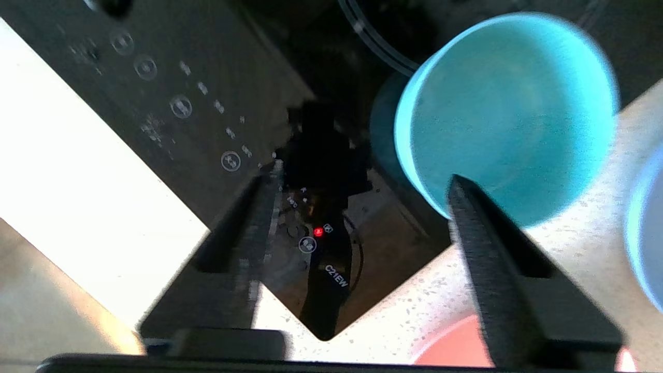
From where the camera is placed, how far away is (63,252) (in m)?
0.225

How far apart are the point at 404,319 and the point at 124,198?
21.9cm

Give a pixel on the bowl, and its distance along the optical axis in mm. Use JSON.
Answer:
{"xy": [507, 114], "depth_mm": 214}

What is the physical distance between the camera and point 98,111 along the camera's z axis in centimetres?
20.4

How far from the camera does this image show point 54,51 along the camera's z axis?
7.49 inches

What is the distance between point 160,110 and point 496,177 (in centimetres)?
21.9

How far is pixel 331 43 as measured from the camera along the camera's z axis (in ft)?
0.681

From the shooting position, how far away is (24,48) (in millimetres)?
198

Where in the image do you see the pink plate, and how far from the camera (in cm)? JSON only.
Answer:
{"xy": [455, 346], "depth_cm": 25.6}

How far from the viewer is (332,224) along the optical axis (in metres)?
0.235

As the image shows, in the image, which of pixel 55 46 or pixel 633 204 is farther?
pixel 633 204

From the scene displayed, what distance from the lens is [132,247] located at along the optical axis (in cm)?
23.0

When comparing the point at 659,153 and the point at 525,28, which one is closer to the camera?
the point at 525,28

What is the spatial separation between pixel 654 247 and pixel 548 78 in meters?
0.173

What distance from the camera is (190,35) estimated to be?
197 millimetres

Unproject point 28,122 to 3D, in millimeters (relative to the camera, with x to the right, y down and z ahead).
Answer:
(-186, -41, 206)

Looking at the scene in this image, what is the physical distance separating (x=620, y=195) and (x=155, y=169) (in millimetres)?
328

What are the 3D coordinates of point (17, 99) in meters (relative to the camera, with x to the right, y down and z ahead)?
(-0.189, -0.054, 0.202)
